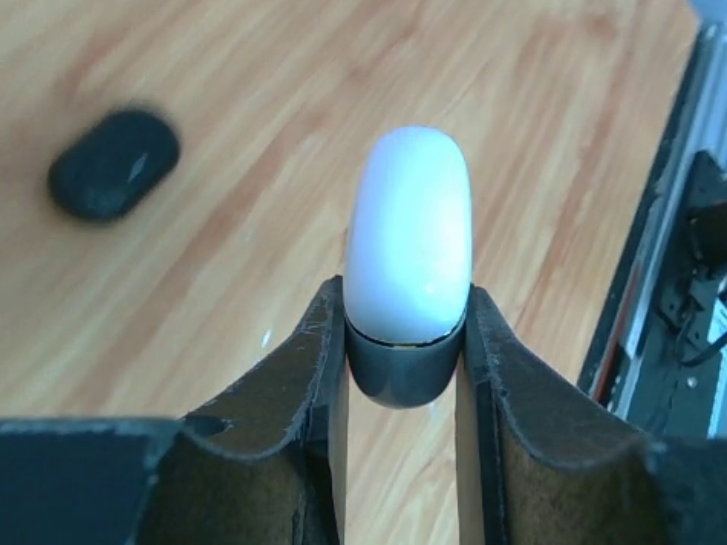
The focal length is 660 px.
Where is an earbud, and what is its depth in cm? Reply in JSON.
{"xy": [409, 267], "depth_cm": 11.1}
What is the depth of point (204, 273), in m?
0.330
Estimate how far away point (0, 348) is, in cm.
27.1
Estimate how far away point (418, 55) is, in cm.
45.5
